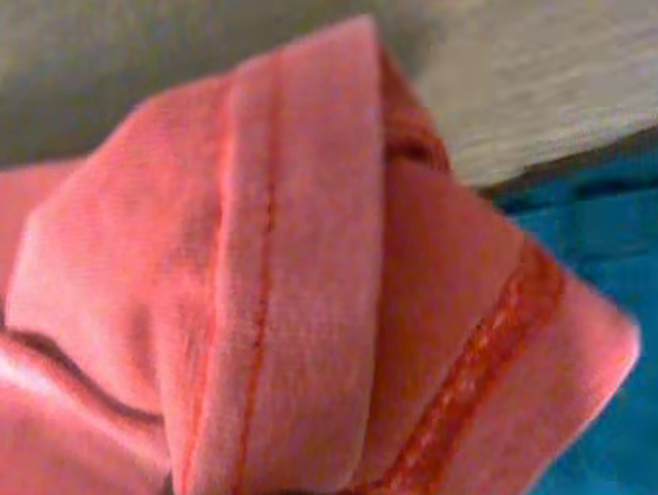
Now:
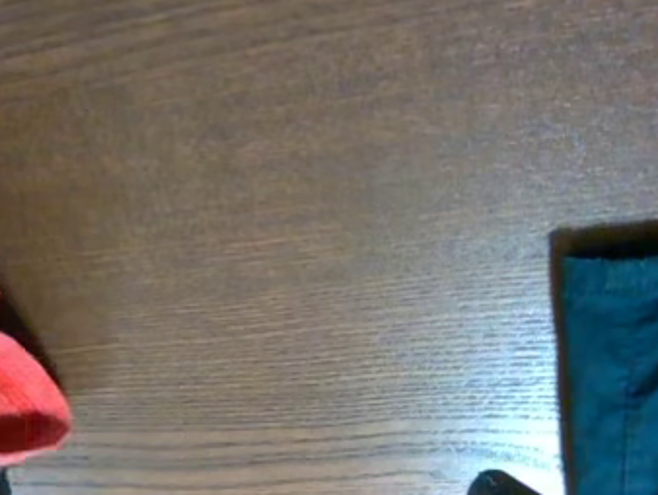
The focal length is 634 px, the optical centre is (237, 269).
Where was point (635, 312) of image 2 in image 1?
hidden
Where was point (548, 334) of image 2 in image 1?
hidden
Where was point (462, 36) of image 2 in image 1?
out of view
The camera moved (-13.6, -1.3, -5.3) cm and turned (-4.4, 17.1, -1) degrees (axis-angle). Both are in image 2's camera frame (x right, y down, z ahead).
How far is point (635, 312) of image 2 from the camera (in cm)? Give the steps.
In image 1: hidden, so can't triangulate
Depth by eye ≈ 21.3 cm
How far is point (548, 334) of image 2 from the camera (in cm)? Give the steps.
In image 1: hidden, so can't triangulate
Depth by eye ≈ 22.5 cm
